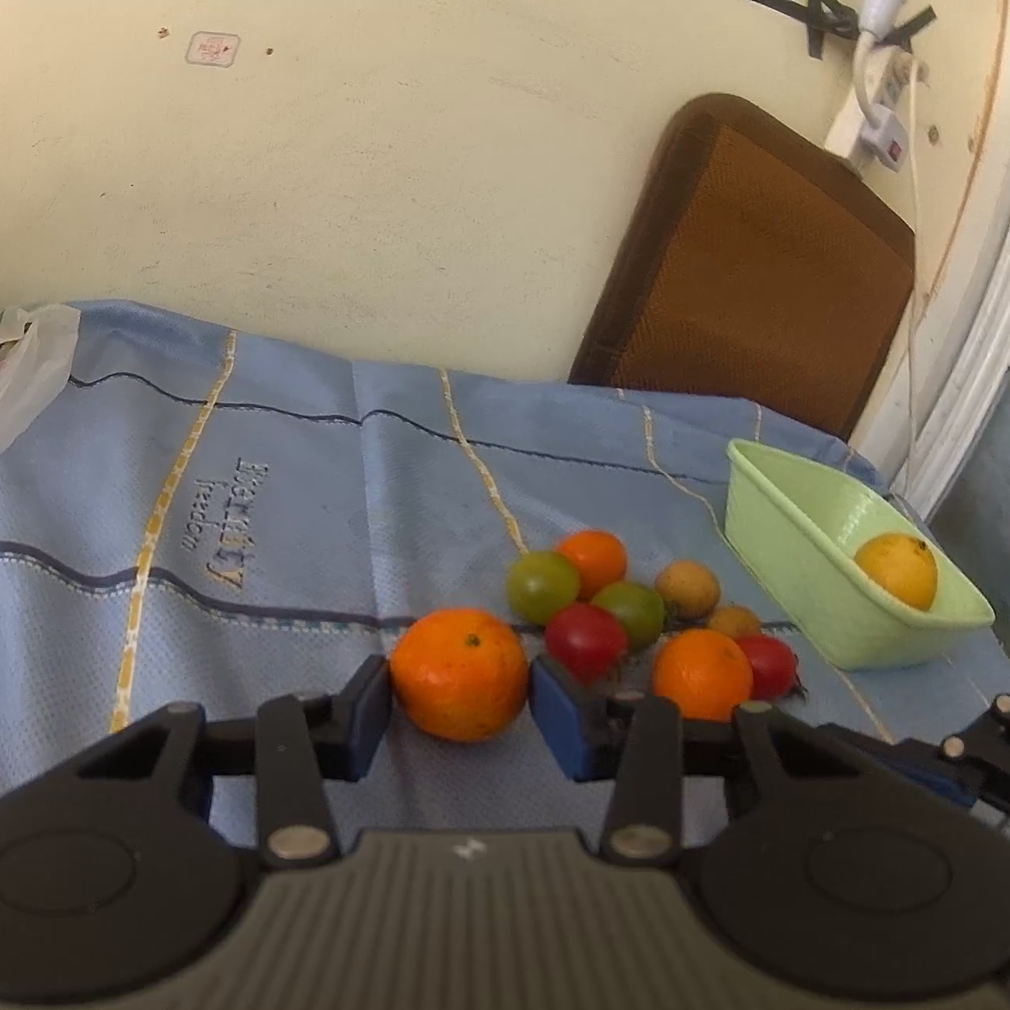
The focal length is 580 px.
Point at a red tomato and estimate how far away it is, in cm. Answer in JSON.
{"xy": [586, 639], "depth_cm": 18.6}
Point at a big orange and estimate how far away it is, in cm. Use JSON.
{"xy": [456, 667], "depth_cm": 13.6}
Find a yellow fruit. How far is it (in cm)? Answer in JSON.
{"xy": [901, 562], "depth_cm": 27.2}
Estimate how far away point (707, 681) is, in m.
0.180
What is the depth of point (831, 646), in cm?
24.8
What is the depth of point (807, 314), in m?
0.449
